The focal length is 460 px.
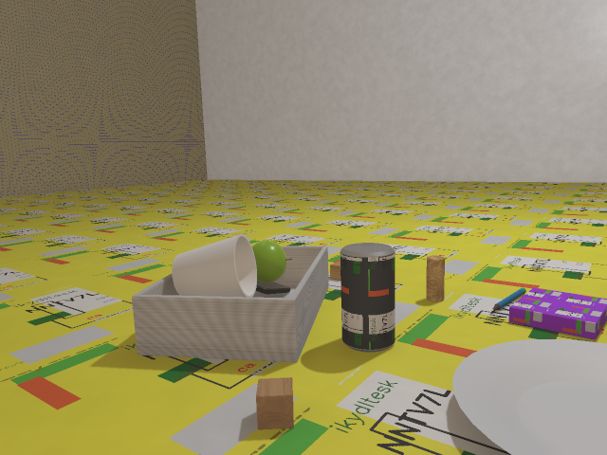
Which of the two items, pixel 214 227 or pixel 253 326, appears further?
pixel 214 227

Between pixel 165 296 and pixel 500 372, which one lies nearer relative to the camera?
pixel 500 372

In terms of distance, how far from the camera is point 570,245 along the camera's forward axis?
3.539 ft

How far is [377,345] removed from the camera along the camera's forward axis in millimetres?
540

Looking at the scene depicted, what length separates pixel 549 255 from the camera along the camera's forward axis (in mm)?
993

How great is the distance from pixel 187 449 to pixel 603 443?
333 mm

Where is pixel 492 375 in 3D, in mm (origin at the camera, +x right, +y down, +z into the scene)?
(187, 147, 450)

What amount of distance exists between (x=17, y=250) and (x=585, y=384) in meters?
1.340

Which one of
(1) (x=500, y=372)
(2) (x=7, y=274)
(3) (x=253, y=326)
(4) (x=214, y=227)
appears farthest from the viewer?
(4) (x=214, y=227)

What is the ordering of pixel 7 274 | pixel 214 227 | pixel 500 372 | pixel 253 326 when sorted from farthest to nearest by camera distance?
pixel 214 227, pixel 7 274, pixel 253 326, pixel 500 372

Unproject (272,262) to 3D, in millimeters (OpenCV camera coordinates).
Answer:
(-47, 52, 690)

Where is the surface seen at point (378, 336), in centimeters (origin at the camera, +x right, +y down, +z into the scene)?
(8.9, 12.8, 53.8)

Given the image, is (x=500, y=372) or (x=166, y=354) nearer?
(x=500, y=372)

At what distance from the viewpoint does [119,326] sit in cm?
65.7

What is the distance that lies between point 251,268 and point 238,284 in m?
0.079

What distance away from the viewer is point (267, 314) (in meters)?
0.520

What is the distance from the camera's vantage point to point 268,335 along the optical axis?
1.720 ft

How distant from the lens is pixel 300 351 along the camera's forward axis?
543 mm

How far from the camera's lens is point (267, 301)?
1.698 feet

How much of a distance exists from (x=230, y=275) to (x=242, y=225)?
1006 mm

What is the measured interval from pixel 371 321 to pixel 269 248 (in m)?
0.223

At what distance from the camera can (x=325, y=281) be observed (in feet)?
2.541

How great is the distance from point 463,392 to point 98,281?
0.749m
